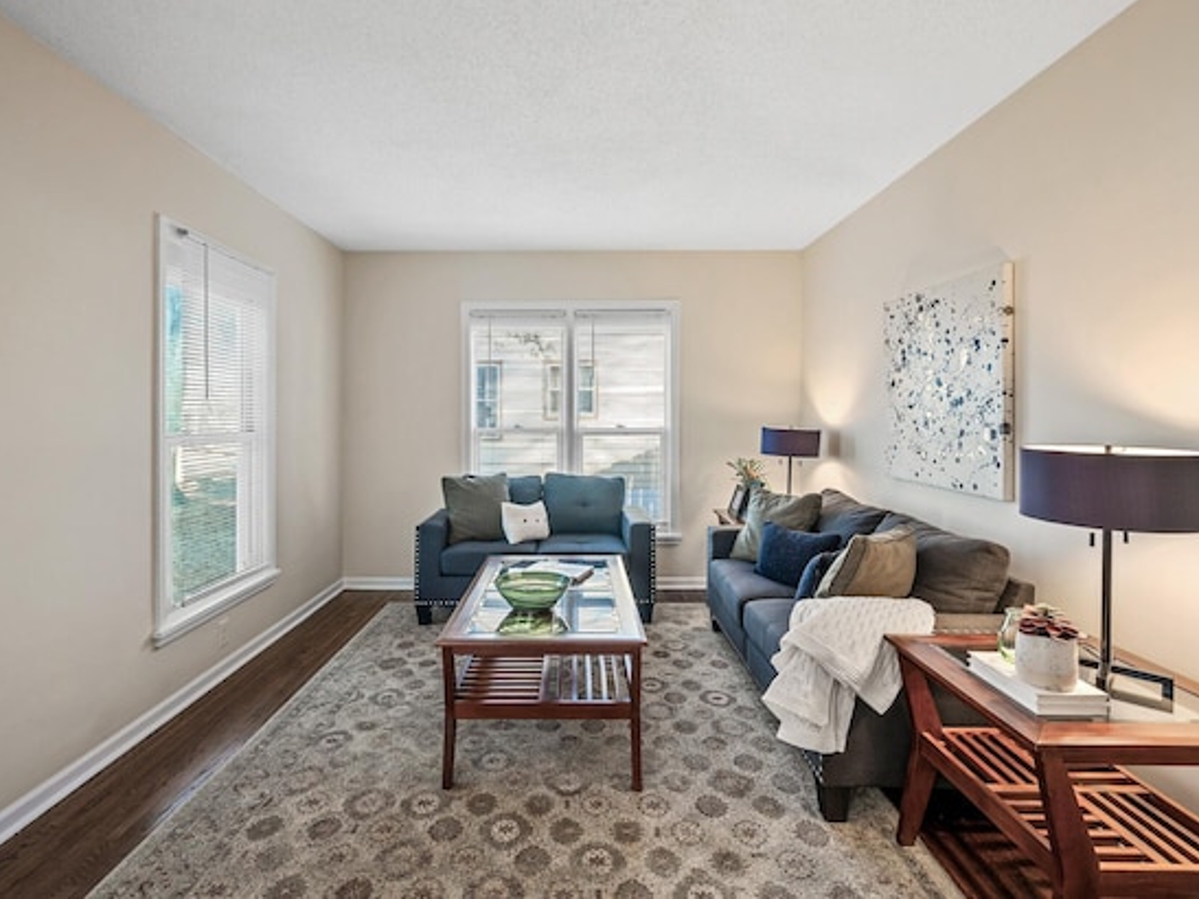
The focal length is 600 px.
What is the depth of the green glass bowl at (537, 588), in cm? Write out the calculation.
Edge pixels: (494, 583), (571, 583)
True span ~ 33.6 cm
Span in the image = 571 - 494 = 77 px
Depth = focal length * true span / span in the image = 600 * 33.6 / 77 = 261.8 cm
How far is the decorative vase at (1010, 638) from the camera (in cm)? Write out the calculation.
Edge pixels: (1016, 607), (1006, 661)
True span ~ 16.2 cm
Span in the image = sqrt((1016 - 1006)**2 + (661 - 607)**2) = 55 px
Depth = focal length * true span / span in the image = 600 * 16.2 / 55 = 176.7 cm
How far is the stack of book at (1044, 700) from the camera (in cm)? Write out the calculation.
Edge pixels: (967, 667), (1109, 714)
True span ~ 37.7 cm
Span in the image = sqrt((1109 - 967)**2 + (714 - 667)**2) = 150 px
Depth = focal length * true span / span in the image = 600 * 37.7 / 150 = 150.8 cm
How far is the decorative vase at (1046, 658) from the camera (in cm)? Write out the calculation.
Edge pixels: (1013, 662), (1078, 662)
True span ~ 16.9 cm
Span in the image = 1078 - 1013 = 65 px
Depth = focal length * true span / span in the image = 600 * 16.9 / 65 = 156.0 cm
